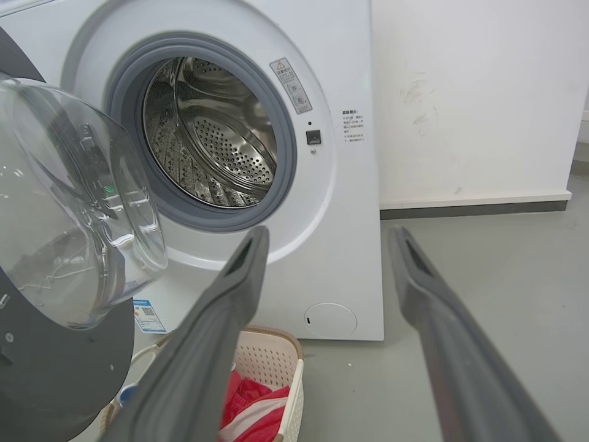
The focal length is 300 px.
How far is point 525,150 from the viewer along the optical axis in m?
0.914

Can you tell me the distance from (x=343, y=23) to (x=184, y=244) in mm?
494

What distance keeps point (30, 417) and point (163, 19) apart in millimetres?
482

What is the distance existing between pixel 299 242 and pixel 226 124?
1.640ft

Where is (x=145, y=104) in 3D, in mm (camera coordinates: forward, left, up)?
(600, 283, 221)

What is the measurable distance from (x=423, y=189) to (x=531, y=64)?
48.2 cm

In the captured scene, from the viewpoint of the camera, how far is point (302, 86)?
0.444 meters

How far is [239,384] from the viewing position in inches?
23.49

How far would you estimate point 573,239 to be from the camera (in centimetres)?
83.7

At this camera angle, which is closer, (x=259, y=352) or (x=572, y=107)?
(x=259, y=352)

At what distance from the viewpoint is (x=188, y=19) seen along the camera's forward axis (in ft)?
1.429

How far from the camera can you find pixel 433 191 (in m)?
1.055

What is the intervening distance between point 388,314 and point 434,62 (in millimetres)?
737

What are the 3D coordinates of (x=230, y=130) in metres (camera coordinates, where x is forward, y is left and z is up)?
(0.899, 0.186, 0.262)

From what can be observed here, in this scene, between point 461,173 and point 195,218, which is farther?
point 461,173

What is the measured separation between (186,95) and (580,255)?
3.958ft

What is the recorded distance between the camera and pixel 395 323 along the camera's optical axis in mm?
716

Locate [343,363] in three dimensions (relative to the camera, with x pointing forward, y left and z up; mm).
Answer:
(659, -105, -311)

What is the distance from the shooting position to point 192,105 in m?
0.893

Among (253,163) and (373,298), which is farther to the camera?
(253,163)

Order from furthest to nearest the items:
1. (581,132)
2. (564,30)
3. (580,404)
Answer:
(581,132), (564,30), (580,404)

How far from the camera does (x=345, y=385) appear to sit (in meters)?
0.615

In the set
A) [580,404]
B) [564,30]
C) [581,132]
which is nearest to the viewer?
[580,404]
